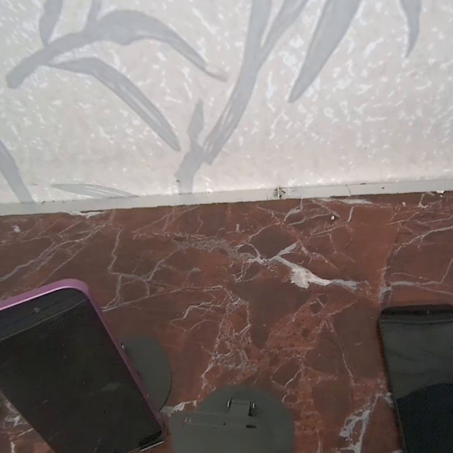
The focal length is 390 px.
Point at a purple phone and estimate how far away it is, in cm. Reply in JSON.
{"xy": [39, 339], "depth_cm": 22.2}
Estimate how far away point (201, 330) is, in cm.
35.3
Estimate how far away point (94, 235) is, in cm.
42.7
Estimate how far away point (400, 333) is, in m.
0.33
